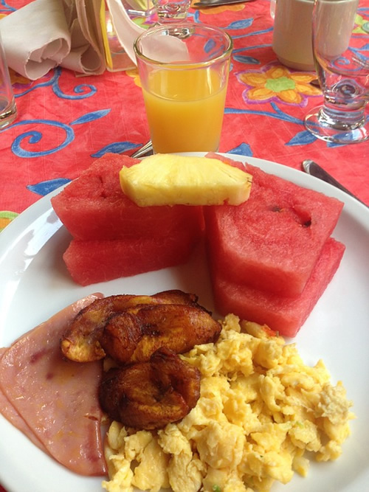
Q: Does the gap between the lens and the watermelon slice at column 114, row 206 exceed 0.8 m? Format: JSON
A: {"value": false}
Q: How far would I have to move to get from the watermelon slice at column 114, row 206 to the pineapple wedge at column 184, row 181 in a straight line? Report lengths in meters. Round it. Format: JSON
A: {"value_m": 0.05}
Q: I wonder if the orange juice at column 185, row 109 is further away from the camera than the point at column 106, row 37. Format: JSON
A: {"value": false}
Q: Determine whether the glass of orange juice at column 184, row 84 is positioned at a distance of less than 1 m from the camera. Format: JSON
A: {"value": true}
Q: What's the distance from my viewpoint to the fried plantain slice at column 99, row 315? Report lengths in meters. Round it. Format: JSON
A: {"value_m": 0.41}
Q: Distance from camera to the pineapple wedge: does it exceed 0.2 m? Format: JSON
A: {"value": true}
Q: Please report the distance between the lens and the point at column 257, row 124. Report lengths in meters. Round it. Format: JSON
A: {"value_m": 0.60}
